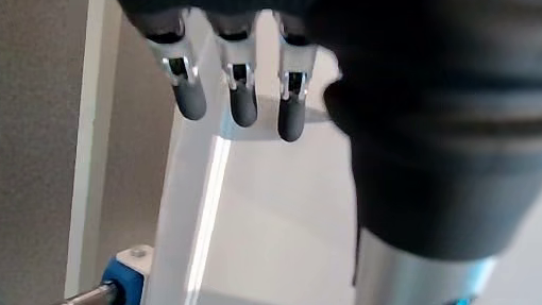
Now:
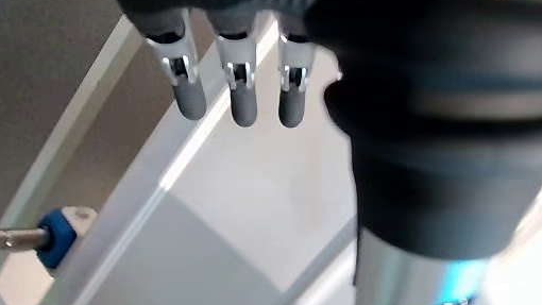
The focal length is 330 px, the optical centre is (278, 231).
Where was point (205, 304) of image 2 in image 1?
[332, 275]
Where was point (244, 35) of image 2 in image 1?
on the gripper
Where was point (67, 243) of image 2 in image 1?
[138, 288]
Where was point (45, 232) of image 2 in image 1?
[109, 287]
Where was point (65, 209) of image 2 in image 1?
[119, 255]
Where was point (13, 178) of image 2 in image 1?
[57, 260]
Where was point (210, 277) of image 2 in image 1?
[324, 241]
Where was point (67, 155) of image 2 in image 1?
[95, 214]
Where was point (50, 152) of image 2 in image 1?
[79, 218]
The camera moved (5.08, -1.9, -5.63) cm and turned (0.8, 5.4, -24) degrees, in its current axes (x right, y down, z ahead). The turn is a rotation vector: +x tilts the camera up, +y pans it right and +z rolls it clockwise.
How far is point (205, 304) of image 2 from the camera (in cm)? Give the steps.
Same point in image 1: (332, 275)
Lens distortion: small
With the camera's turn undone = (332, 275) rotated by (-0.8, -5.4, 24) degrees = (278, 291)
Disparity in x = 278 − 205 = 73 px
Pixels from centre = 278 − 278 = 0 px
Depth = (focal length × move right − pixels from centre × move ahead) / disparity = (330 × 5.08 − 0 × (-5.63)) / 73 = (1676.4 − 0) / 73 = 1676.4 / 73 = 23.0 cm
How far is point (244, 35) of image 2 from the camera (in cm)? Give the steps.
Same point in image 1: it moves with the camera, so can't triangulate
Estimated depth ≈ 14.0 cm
